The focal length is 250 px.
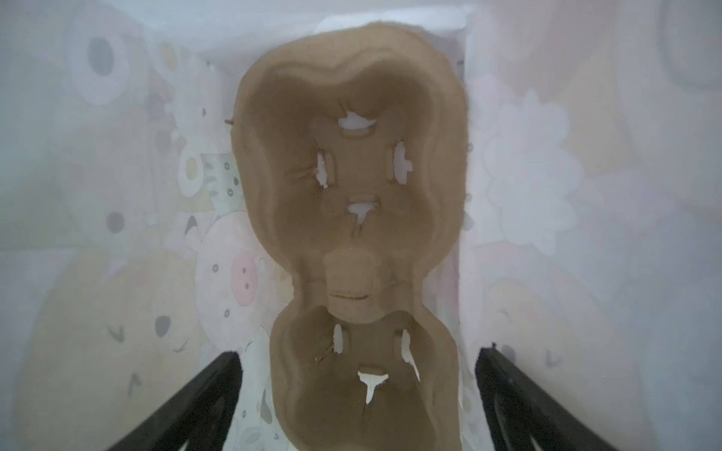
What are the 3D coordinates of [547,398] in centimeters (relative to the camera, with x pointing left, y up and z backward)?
(-5.1, -4.5, -6.8)

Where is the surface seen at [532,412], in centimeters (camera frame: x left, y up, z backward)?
(-4.7, -4.8, -6.7)

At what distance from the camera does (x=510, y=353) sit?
0.289 feet

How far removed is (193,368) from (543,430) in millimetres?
144

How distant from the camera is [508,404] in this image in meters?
0.078

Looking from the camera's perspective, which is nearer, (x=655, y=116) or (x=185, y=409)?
(x=655, y=116)

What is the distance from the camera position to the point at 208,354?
5.21 inches

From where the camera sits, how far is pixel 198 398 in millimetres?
72

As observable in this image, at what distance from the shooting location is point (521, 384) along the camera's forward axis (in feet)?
0.240

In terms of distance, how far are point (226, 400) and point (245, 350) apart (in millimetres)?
67

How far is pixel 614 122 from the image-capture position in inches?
2.11

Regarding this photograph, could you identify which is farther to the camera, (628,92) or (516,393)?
(516,393)

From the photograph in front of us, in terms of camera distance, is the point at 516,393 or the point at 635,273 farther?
the point at 516,393

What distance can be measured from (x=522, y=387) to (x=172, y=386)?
0.469ft

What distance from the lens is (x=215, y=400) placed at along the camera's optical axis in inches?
3.17

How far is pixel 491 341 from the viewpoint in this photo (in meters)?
0.098

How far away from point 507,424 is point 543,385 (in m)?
0.016
